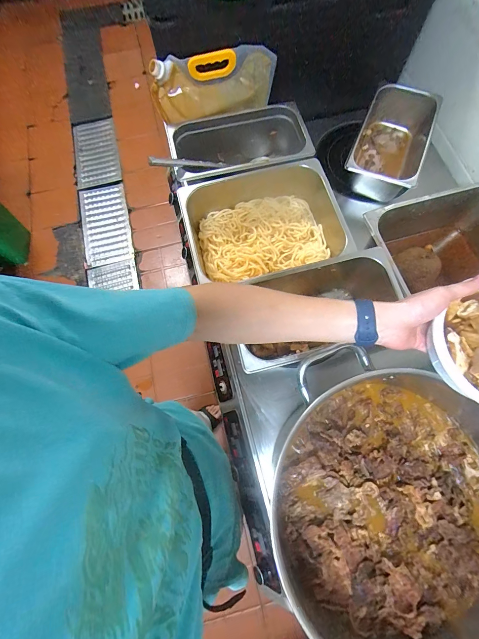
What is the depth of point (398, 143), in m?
0.732
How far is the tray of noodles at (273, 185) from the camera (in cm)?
64.6
